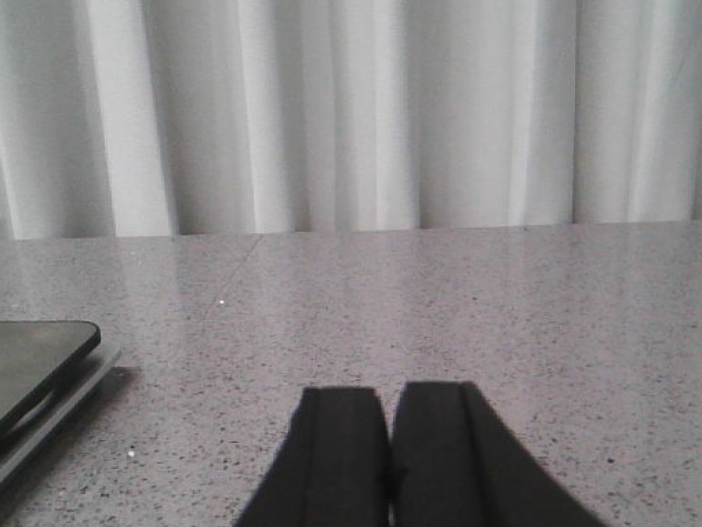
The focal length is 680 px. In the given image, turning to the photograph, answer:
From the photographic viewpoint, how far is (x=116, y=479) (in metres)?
0.322

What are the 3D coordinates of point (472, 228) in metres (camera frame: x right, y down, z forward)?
(0.125, -0.036, 0.694)

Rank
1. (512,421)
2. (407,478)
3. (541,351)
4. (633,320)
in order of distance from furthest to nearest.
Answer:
(633,320), (541,351), (512,421), (407,478)

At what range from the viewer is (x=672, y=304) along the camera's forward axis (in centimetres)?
48.5

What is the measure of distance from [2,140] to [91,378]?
0.442 metres

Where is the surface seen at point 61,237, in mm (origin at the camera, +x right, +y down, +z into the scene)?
(-309, -27, 740)

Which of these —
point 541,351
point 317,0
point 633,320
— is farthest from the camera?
point 317,0

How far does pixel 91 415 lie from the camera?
0.375 meters

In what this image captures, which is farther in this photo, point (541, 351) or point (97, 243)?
point (97, 243)

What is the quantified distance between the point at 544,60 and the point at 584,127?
8.5 centimetres

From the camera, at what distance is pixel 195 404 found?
1.257 ft

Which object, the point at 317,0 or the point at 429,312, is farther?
the point at 317,0

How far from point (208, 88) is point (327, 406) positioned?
652 millimetres

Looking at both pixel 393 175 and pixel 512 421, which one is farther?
pixel 393 175

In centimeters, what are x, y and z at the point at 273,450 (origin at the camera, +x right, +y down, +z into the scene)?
(-3.8, 9.2, 33.9)

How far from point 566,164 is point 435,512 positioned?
65.5 centimetres

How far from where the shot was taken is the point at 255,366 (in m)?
0.424

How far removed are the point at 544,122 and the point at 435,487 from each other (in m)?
0.636

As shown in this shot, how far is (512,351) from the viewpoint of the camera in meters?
0.426

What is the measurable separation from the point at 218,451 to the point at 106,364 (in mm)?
90

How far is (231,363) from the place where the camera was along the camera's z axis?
42.9 centimetres

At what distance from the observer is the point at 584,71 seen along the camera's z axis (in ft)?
2.185

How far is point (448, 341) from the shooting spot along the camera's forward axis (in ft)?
1.454
